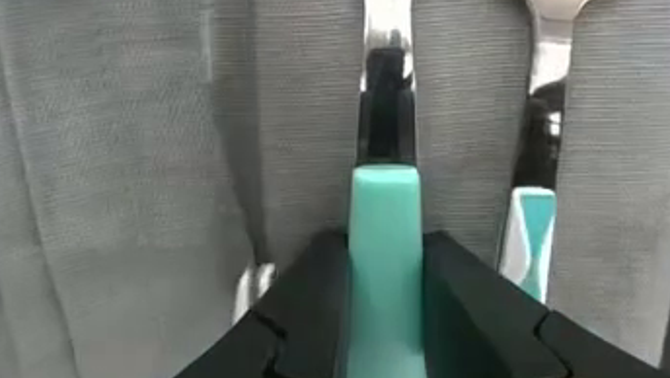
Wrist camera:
> i need the depth for the small grey folded cloth at (67, 104)
Answer in mm. Tell me briefly.
Depth: 89 millimeters.
> How far away does point (236, 184) sit from the point where this was shot in mm? Tell me briefly.
Looks like 99 millimeters.
> Judging from the image, how far is the small grey folded cloth at (67, 104) from point (558, 162) in mm? Tell me briefly.
I get 74 millimeters.
> how far is point (236, 184) from point (460, 277) in real life
Answer in mm. Tell me briefly.
roughly 37 millimeters
> Tell me the distance from the viewpoint to point (460, 277). Answer in mm. Tell me briefly.
Maybe 86 millimeters.
